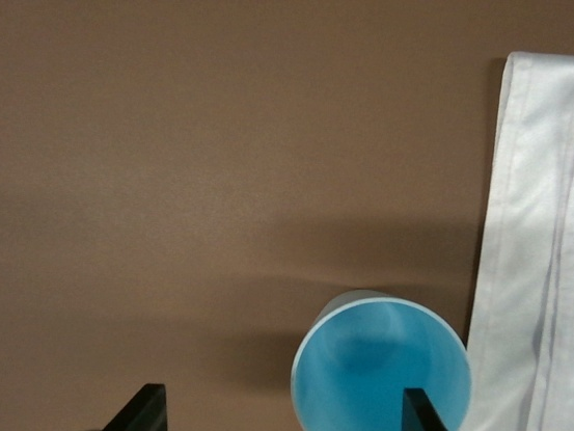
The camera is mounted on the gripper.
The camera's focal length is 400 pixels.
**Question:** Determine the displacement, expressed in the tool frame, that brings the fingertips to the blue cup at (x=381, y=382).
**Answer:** Right by 0.052 m / down by 0.021 m / forward by 0.073 m

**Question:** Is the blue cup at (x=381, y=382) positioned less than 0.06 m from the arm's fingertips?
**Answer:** No

